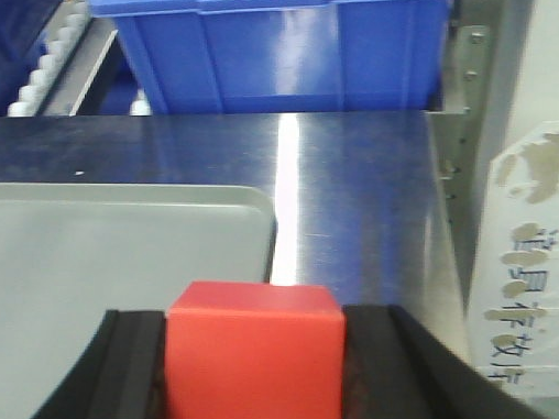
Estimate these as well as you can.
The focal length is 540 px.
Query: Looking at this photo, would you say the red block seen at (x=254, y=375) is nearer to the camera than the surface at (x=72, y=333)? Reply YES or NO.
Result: YES
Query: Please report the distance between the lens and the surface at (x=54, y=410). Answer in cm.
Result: 8.2 centimeters
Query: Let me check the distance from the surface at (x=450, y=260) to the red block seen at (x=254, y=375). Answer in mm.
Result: 335 millimeters
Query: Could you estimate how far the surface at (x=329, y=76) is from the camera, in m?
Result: 0.555 meters
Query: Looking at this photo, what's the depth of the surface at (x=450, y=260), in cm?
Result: 41.1 centimeters
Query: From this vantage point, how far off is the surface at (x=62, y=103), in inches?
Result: 26.8 inches
